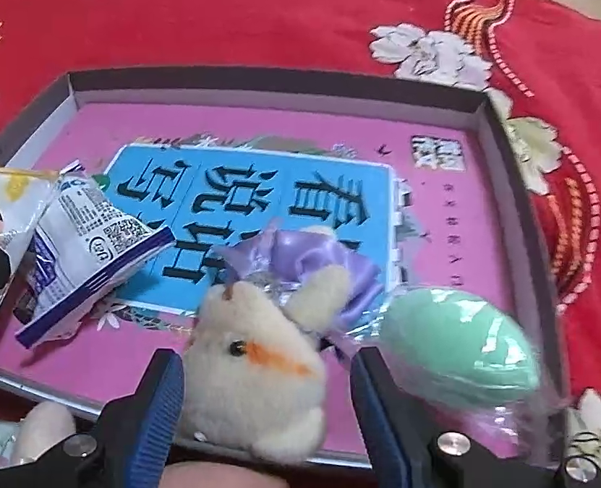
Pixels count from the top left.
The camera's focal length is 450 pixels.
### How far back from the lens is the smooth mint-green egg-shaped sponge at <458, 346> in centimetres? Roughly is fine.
13

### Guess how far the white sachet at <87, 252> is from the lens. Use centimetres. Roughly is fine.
16

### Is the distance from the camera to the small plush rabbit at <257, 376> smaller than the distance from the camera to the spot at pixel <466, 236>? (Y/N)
Y

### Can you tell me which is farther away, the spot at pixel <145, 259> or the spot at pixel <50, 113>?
spot at pixel <50, 113>

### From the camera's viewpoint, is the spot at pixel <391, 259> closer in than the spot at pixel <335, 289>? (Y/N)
N

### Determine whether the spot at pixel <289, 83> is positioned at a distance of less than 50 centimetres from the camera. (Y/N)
Y

